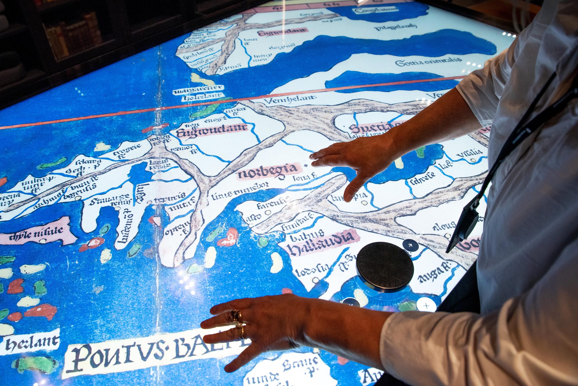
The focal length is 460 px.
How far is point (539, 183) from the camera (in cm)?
44.5
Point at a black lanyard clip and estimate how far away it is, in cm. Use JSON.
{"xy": [465, 223], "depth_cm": 65.1}
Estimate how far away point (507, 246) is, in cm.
48.6
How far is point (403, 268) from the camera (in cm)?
90.0
